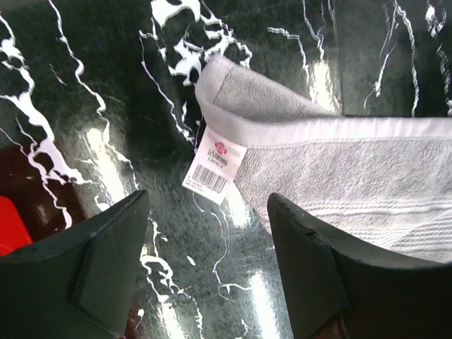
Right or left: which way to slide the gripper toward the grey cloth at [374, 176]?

right

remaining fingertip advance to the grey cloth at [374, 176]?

roughly 0.055 m

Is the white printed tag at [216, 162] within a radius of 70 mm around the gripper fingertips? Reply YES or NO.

YES

